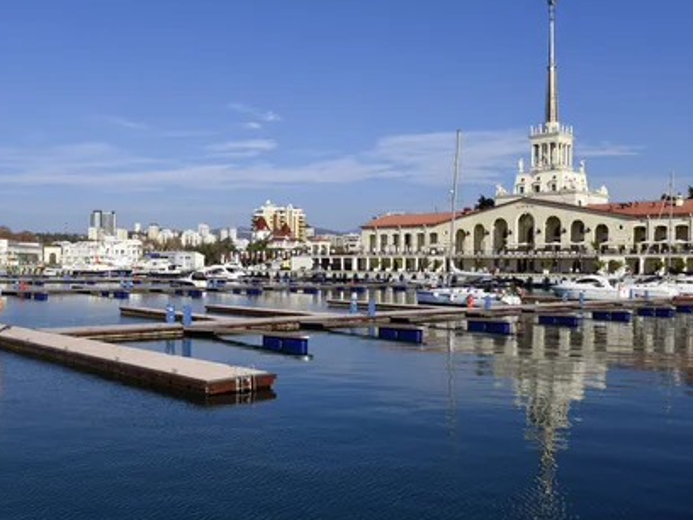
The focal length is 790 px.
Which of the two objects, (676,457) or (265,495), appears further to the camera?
(676,457)

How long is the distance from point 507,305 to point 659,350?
22814 millimetres

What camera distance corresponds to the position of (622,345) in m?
42.1

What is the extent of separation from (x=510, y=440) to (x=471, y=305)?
3894 centimetres

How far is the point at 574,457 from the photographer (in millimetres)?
18269

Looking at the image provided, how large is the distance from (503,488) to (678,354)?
25.9 meters

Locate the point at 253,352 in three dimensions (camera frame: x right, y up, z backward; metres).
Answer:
(-4.47, -4.47, -37.85)

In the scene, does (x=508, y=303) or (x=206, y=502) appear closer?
(x=206, y=502)

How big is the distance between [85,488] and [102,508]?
1335 millimetres

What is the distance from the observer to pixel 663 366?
34.0m

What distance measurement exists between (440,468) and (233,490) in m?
4.70

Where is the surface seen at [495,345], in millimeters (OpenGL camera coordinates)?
(7774, -4510, -41452)

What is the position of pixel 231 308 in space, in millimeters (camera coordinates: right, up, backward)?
(-8292, -3518, -56786)

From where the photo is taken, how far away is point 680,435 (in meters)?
20.7

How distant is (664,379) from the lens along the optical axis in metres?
30.2

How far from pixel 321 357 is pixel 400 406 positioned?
39.4 ft

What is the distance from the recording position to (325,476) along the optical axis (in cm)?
1645

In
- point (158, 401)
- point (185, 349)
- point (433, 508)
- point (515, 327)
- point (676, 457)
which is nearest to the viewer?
point (433, 508)

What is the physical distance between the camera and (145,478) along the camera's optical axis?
1608 cm

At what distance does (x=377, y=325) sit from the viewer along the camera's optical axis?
4767cm

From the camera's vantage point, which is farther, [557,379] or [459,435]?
[557,379]

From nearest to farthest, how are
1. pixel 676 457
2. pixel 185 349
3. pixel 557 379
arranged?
pixel 676 457, pixel 557 379, pixel 185 349

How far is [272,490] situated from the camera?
15.4 m
